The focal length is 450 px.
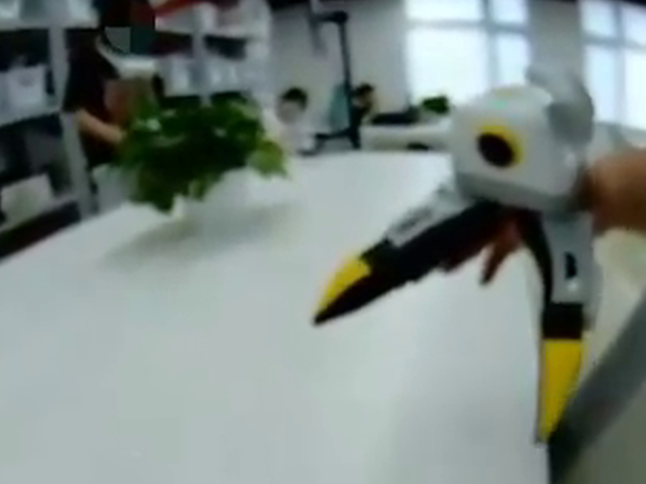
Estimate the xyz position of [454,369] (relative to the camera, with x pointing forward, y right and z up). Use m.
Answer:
(0.409, 0.130, -0.119)

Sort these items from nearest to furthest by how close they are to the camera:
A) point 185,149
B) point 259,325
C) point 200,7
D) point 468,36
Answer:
point 259,325 < point 185,149 < point 200,7 < point 468,36

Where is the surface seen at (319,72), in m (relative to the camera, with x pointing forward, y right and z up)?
(5.061, 0.001, 2.040)

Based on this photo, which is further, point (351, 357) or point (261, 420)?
point (351, 357)

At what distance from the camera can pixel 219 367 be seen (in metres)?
0.436

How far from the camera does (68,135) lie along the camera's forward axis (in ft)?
7.095

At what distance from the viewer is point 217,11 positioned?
3.556 meters

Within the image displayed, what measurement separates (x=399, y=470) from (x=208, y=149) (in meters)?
0.684

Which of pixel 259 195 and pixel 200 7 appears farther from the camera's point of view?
pixel 200 7

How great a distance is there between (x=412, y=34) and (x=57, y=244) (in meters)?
4.739

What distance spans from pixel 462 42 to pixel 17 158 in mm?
4467

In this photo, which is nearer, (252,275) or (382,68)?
(252,275)

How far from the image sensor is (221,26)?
3.647 m

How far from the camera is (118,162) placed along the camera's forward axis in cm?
80.9

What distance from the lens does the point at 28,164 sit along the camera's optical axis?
246.1 centimetres

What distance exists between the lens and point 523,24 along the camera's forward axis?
4.309 m

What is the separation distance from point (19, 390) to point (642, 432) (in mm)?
611

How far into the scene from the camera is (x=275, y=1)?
495.1 centimetres

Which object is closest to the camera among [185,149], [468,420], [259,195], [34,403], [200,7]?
[468,420]

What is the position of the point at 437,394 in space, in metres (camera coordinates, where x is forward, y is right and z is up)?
(0.375, 0.105, -0.133)

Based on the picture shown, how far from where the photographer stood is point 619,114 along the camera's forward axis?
4.233 metres

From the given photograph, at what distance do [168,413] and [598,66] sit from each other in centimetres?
554.6

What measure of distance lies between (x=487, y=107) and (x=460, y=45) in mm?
5119
